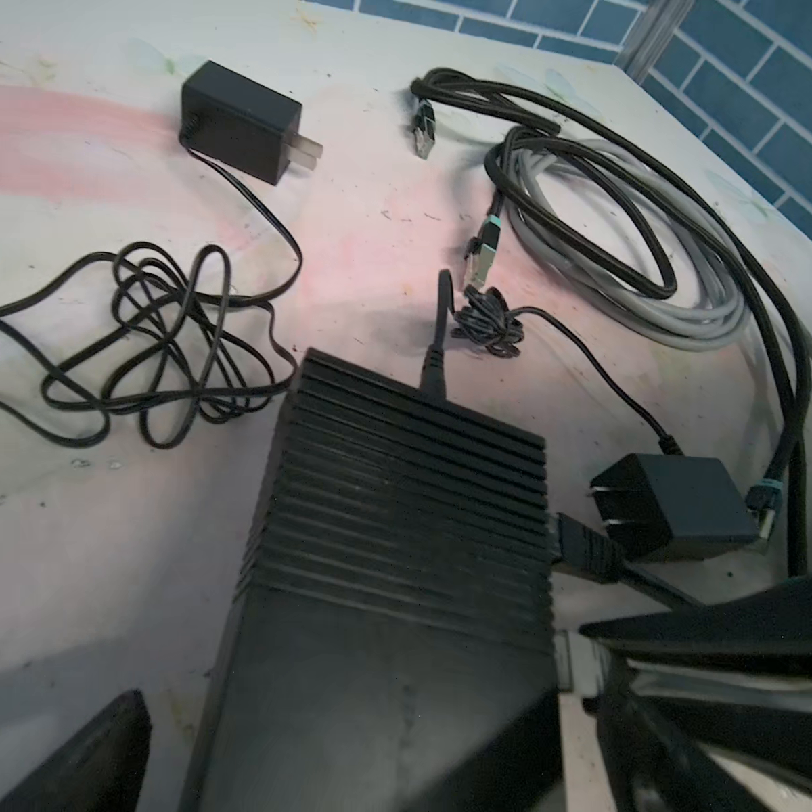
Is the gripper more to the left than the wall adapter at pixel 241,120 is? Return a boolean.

False

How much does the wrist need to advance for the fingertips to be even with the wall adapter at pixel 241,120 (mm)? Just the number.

193

